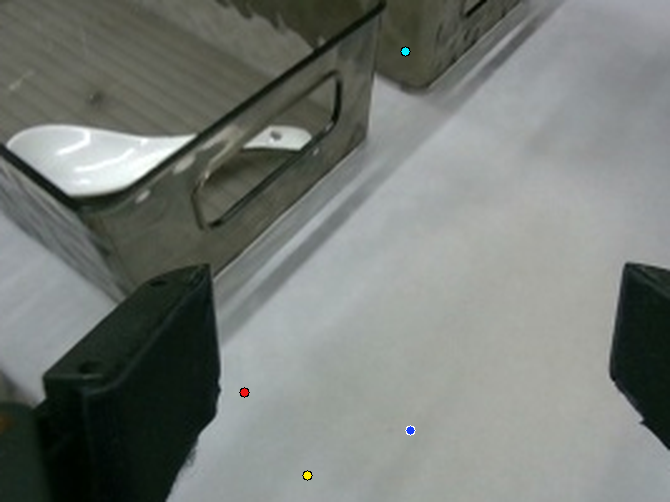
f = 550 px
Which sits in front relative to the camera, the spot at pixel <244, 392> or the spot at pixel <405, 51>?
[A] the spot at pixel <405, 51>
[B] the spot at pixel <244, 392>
B
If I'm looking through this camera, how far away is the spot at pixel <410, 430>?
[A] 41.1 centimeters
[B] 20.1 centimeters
B
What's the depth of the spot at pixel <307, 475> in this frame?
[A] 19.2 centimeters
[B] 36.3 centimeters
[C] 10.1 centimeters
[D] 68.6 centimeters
A
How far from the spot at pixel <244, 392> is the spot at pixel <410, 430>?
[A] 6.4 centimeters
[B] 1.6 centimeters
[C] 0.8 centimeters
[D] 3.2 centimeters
A
